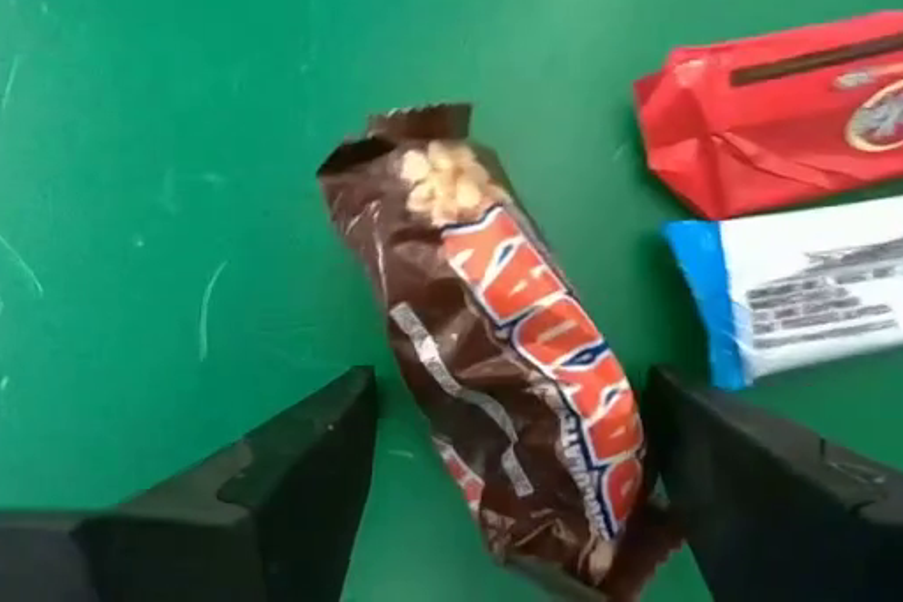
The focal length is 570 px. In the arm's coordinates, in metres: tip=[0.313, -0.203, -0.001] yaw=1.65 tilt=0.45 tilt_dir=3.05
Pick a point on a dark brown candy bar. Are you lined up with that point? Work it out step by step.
Dark brown candy bar: at (510, 391)
Going straight down, the gripper lands at: (514, 389)
Offset right in the picture ≈ -0.005 m
Offset up in the picture ≈ 0.001 m
Picture right, in the arm's axes = (cos(yaw), sin(yaw)) = (cos(1.65), sin(1.65)) = (-0.079, 0.997)
Picture up, in the arm's axes = (-sin(yaw), cos(yaw)) = (-0.997, -0.079)
Move = offset right × picture right + offset up × picture up = -0.005 × (-0.079, 0.997) + 0.001 × (-0.997, -0.079) = (-0.001, -0.005) m
Target = tip + move = (0.313, -0.203) + (-0.001, -0.005) = (0.312, -0.208) m
Length of the move = √((-0.001)² + (-0.005)²) = 0.005 m
Lined up (within 0.02 m)? 0.005 < 0.02, so yes
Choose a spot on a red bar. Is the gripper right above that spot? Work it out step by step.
Red bar: at (828, 115)
Going straight down, the gripper lands at: (514, 389)
Offset right in the picture ≈ 0.058 m
Offset up in the picture ≈ 0.052 m
Picture right, in the arm's axes = (cos(yaw), sin(yaw)) = (cos(1.65), sin(1.65)) = (-0.079, 0.997)
Picture up, in the arm's axes = (-sin(yaw), cos(yaw)) = (-0.997, -0.079)
Move = offset right × picture right + offset up × picture up = 0.058 × (-0.079, 0.997) + 0.052 × (-0.997, -0.079) = (-0.056, 0.054) m
Target = tip + move = (0.313, -0.203) + (-0.056, 0.054) = (0.257, -0.149) m
Length of the move = √((-0.056)² + 0.054²) = 0.078 m
Lined up (within 0.02 m)? 0.078 ≥ 0.02, so no
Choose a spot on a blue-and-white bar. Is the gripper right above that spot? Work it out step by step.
Blue-and-white bar: at (863, 285)
Going straight down, the gripper lands at: (514, 389)
Offset right in the picture ≈ 0.065 m
Offset up in the picture ≈ 0.019 m
Picture right, in the arm's axes = (cos(yaw), sin(yaw)) = (cos(1.65), sin(1.65)) = (-0.079, 0.997)
Picture up, in the arm's axes = (-sin(yaw), cos(yaw)) = (-0.997, -0.079)
Move = offset right × picture right + offset up × picture up = 0.065 × (-0.079, 0.997) + 0.019 × (-0.997, -0.079) = (-0.024, 0.063) m
Target = tip + move = (0.313, -0.203) + (-0.024, 0.063) = (0.289, -0.140) m
Length of the move = √((-0.024)² + 0.063²) = 0.067 m
Lined up (within 0.02 m)? 0.067 ≥ 0.02, so no
